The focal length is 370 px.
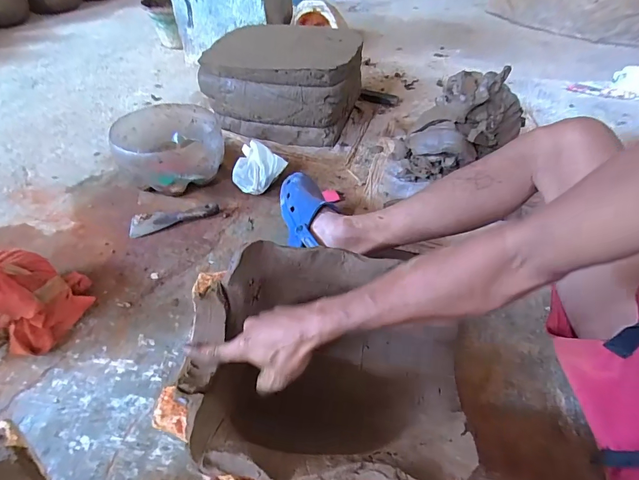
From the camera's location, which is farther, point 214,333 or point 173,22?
point 173,22

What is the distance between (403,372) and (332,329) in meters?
0.165

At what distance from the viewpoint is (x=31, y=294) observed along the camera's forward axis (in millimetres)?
554

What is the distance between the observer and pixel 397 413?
0.466 metres

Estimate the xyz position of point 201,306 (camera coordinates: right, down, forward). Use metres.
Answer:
(-0.154, 0.087, 0.478)

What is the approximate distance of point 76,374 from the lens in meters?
0.554

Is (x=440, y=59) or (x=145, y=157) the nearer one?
(x=145, y=157)

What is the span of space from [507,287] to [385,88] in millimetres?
1086

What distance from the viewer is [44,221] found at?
2.570 ft

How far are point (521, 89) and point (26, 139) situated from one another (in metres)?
1.547

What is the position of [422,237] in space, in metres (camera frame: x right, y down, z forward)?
(0.173, -0.004, 0.612)

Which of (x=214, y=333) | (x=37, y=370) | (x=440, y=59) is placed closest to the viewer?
(x=214, y=333)

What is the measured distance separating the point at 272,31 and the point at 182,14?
520 millimetres

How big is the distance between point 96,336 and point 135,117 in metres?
0.551

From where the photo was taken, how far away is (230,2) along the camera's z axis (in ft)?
4.240

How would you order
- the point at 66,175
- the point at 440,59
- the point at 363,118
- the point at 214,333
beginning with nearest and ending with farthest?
1. the point at 214,333
2. the point at 66,175
3. the point at 363,118
4. the point at 440,59

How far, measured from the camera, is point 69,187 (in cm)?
87.8

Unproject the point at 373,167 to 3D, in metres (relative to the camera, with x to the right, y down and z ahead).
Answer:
(0.139, -0.185, 0.934)

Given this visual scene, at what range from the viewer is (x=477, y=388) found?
21.22 inches

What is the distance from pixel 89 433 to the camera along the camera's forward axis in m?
0.498

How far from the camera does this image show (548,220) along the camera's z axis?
32.0cm

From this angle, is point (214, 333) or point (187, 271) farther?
point (187, 271)

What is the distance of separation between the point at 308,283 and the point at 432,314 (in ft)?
0.615
